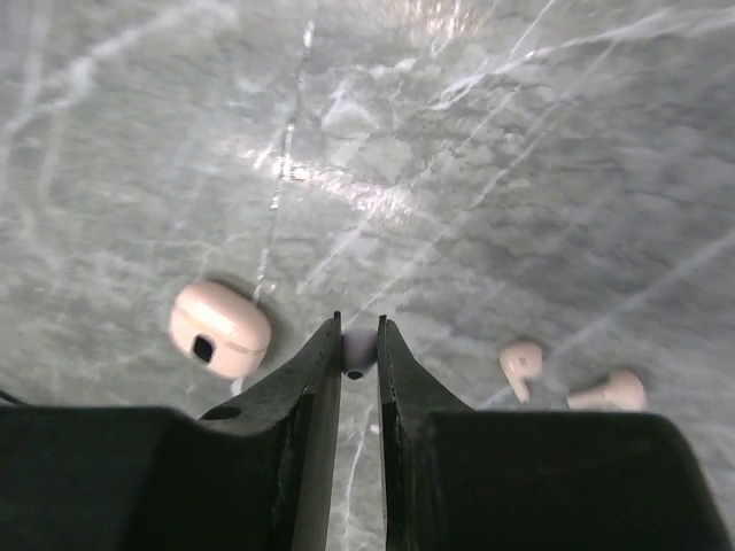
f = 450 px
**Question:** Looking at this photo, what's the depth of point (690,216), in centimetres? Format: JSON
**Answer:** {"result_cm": 16.4}

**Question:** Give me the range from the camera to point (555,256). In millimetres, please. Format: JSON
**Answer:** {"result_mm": 184}

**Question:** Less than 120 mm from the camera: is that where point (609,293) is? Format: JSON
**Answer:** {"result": false}

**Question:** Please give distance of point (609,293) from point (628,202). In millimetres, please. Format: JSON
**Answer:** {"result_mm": 38}

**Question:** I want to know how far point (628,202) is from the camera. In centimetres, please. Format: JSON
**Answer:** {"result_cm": 16.9}

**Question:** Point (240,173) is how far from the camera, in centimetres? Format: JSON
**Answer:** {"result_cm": 21.3}

